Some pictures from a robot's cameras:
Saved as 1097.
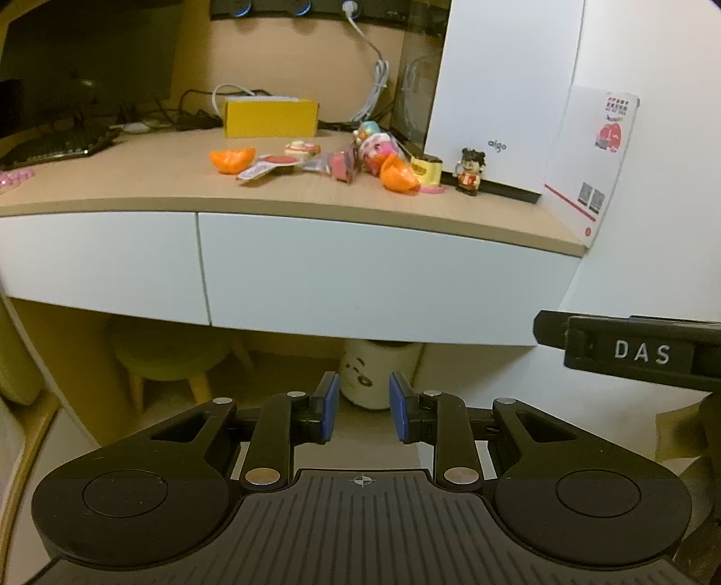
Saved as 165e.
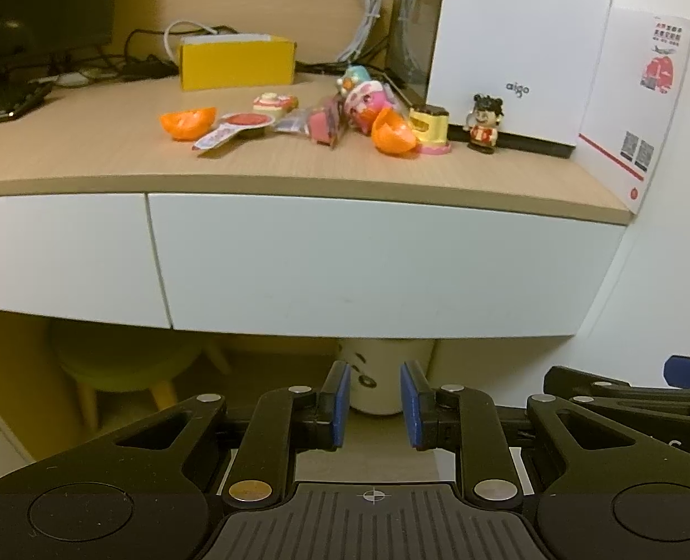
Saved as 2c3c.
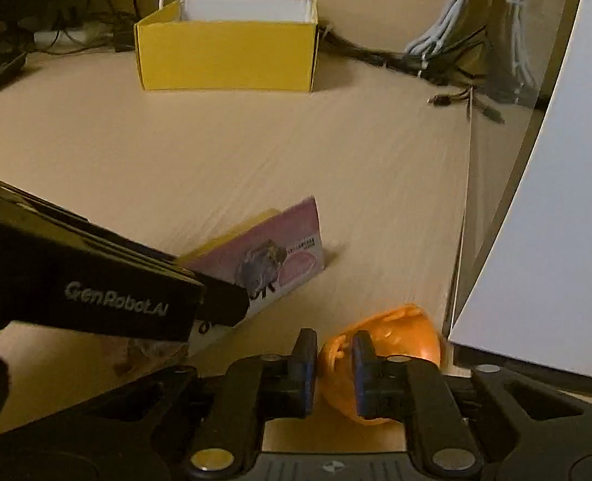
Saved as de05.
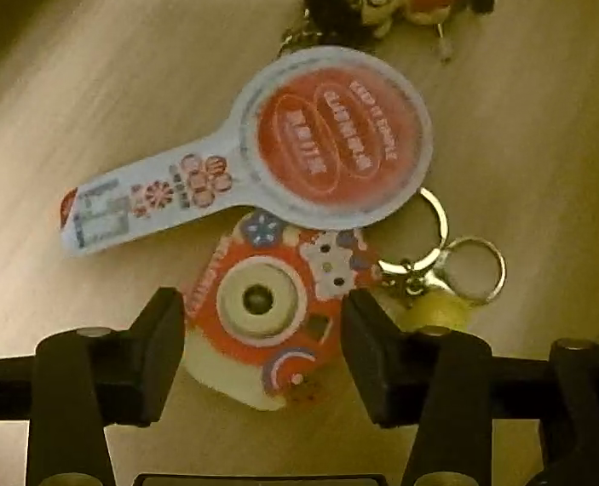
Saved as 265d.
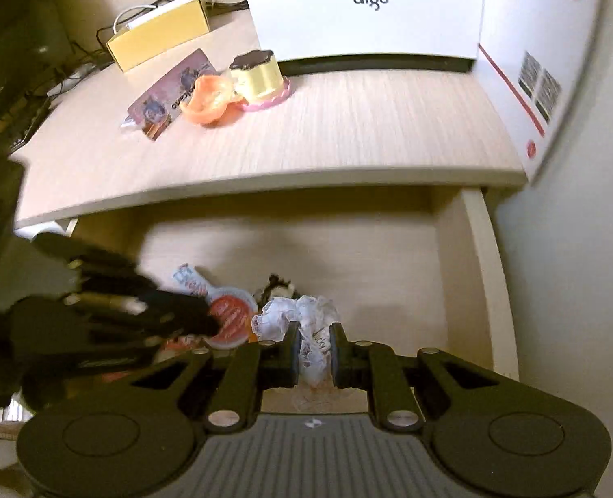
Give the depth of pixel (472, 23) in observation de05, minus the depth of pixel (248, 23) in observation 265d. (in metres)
-0.183 m.
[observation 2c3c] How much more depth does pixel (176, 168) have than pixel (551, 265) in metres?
0.182 m.
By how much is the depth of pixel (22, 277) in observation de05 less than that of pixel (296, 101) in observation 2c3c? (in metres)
0.231 m.
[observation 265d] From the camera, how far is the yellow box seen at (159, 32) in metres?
0.432 m.
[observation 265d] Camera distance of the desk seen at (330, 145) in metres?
0.195 m.
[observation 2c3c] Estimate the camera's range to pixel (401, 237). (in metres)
0.268 m.
